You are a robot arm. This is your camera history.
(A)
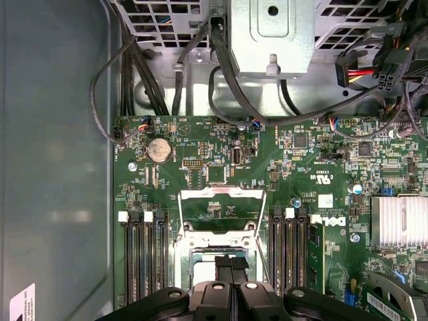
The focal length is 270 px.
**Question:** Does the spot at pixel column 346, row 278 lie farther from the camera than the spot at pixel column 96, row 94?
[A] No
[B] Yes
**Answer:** [B] Yes

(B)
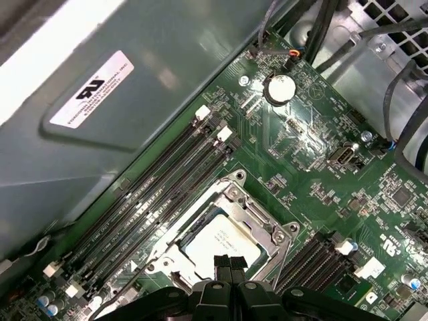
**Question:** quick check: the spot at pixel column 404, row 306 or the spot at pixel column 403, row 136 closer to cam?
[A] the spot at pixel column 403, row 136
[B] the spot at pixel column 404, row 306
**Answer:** [A] the spot at pixel column 403, row 136

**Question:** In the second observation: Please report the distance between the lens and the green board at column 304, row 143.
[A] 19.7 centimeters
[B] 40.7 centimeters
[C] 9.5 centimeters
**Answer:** [A] 19.7 centimeters

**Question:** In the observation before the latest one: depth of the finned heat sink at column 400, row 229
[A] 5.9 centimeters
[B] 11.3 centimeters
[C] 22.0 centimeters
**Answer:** [C] 22.0 centimeters

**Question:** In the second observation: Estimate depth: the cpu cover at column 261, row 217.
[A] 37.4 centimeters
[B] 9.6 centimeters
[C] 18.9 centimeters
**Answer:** [C] 18.9 centimeters

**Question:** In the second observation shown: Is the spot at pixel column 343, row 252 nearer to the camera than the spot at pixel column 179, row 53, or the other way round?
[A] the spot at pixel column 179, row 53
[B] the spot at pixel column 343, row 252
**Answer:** [A] the spot at pixel column 179, row 53

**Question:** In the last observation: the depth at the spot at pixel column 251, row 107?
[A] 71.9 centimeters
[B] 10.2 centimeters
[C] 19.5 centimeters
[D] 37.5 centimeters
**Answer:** [C] 19.5 centimeters

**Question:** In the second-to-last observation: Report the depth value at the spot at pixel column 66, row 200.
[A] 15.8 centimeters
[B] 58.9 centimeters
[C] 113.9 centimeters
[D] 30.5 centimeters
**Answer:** [A] 15.8 centimeters

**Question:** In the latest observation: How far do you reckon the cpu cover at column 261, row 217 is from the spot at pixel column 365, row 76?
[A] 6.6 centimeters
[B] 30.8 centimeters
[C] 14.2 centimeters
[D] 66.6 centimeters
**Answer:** [C] 14.2 centimeters

